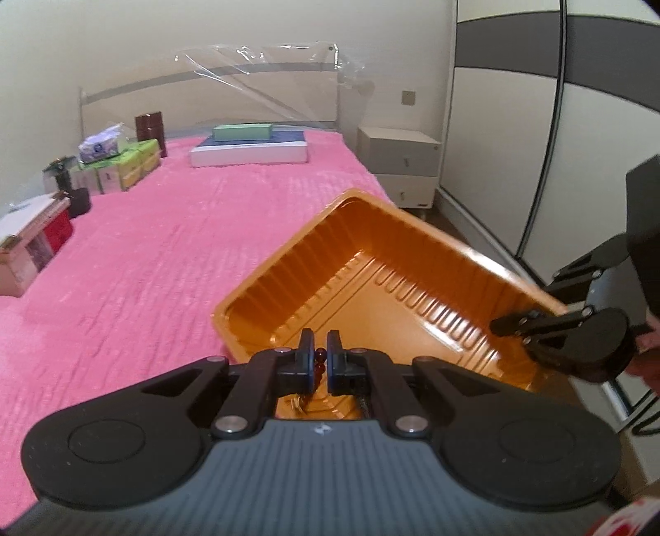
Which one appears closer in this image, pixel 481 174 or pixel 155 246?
pixel 155 246

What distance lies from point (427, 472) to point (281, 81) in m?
1.679

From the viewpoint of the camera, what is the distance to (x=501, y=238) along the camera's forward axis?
1275 mm

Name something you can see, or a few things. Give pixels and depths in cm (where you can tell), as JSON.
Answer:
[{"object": "tray", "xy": [371, 256], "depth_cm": 33.0}, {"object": "red bead bracelet", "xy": [319, 358]}]

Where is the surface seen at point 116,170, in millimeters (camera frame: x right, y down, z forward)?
(-536, -237, 643)

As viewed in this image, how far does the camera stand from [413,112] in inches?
64.59

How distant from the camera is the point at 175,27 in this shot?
116.3 centimetres

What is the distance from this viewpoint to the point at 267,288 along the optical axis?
0.299m

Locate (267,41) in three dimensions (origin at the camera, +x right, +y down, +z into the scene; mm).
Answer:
(-290, -1167, 1306)

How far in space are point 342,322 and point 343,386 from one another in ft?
0.664

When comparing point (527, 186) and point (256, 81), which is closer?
point (527, 186)

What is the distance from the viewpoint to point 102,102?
1275 mm

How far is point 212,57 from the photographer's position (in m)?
1.284

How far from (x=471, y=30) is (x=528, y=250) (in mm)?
1170

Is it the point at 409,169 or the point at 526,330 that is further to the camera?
the point at 409,169

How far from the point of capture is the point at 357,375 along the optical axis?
0.097 meters

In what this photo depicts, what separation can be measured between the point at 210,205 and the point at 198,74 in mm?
1216

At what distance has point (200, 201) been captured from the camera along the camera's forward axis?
23.88 inches
